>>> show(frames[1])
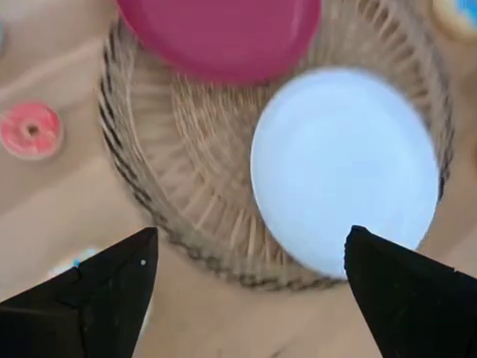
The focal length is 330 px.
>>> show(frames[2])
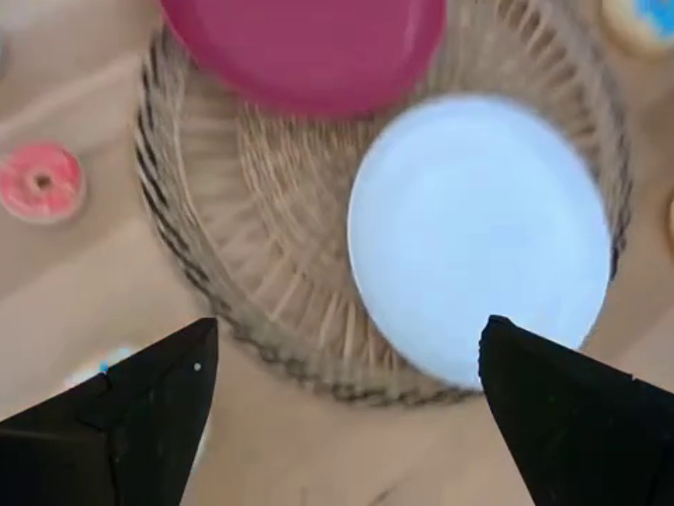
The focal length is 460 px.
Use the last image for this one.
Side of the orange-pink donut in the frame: left.
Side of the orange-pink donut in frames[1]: left.
